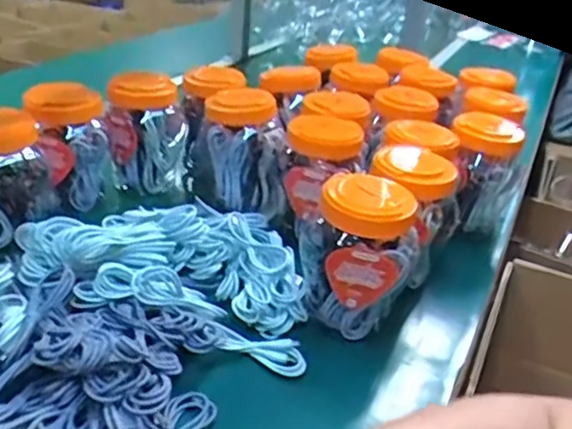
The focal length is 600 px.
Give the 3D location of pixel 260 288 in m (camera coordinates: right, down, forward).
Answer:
(-0.028, 0.081, 0.657)

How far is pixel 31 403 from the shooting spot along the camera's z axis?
0.479m

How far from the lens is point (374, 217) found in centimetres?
57.2

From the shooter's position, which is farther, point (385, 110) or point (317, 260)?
point (385, 110)

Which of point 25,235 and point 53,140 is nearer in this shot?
point 25,235

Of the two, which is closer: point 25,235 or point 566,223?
point 25,235

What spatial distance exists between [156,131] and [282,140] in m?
0.189

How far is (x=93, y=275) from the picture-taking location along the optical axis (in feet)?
2.041

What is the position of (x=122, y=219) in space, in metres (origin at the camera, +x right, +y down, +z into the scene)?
(-0.189, 0.005, 0.693)

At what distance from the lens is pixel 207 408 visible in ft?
1.729

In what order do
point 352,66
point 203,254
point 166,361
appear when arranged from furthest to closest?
point 352,66 → point 203,254 → point 166,361

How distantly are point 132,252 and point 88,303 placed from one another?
7.1 centimetres

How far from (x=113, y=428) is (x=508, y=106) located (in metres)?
0.718

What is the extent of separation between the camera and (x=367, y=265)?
1.921 ft

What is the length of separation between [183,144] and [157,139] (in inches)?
2.86

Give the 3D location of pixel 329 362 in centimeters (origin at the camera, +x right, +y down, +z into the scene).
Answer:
(4.6, 15.4, 62.7)

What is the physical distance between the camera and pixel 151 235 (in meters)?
0.650

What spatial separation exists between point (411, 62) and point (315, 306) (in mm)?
531

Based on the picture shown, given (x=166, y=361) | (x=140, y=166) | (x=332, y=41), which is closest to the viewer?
(x=166, y=361)

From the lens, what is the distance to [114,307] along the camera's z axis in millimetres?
604

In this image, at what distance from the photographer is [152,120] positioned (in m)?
0.838

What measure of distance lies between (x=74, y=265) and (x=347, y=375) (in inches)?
11.89

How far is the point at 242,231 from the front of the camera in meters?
0.709
